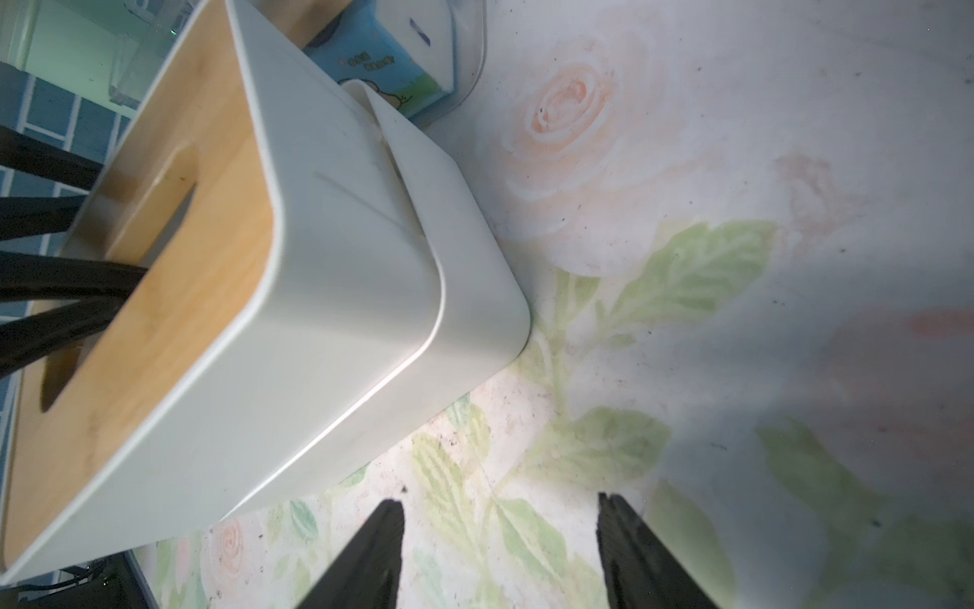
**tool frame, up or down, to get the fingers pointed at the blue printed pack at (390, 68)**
Shift up.

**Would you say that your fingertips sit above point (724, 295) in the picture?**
No.

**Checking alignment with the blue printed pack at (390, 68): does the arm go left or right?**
I'd say left.

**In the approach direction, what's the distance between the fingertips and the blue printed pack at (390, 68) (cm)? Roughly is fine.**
About 14 centimetres along the axis.

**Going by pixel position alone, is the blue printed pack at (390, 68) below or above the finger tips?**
In the photo, the blue printed pack at (390, 68) is above the finger tips.

